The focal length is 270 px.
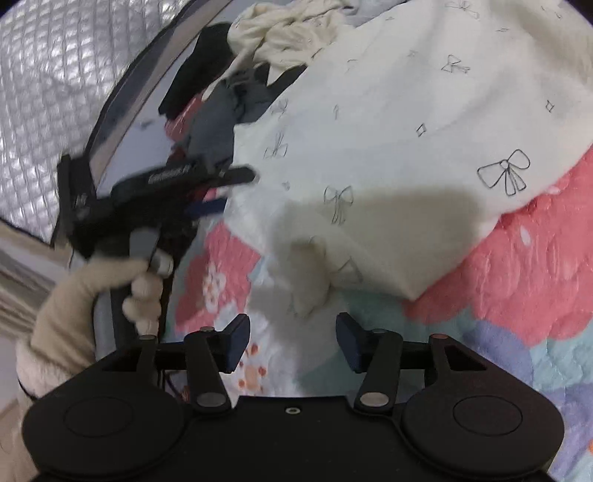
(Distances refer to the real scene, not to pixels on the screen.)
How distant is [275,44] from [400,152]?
0.29m

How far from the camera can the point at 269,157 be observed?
274mm

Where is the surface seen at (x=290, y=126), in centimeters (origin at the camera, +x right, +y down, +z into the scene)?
(-0.1, -13.7, 26.6)

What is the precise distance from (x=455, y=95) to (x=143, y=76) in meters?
0.94

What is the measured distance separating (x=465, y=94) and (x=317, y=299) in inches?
6.64

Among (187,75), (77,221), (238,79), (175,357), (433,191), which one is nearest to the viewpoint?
(175,357)

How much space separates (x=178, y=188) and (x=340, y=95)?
0.553 ft

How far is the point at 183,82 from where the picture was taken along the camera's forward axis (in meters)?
0.55

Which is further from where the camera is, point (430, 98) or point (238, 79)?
point (238, 79)

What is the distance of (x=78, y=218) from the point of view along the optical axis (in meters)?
0.18

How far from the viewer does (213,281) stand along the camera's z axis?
0.926 feet

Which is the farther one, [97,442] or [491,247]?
[491,247]

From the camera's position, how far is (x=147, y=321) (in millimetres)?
214

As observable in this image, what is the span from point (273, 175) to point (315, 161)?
54 millimetres

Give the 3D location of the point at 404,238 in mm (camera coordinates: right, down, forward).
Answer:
(61, -10, 140)

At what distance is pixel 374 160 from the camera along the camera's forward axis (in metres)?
0.17

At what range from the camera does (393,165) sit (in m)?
0.16

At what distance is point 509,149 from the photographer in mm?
104

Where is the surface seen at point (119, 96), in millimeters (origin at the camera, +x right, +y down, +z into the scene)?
(-568, -530, 662)

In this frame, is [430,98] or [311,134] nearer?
[430,98]

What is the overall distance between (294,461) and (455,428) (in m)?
0.03

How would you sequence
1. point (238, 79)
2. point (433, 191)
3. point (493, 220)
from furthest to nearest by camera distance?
point (238, 79), point (433, 191), point (493, 220)

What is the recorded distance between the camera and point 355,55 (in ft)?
0.73
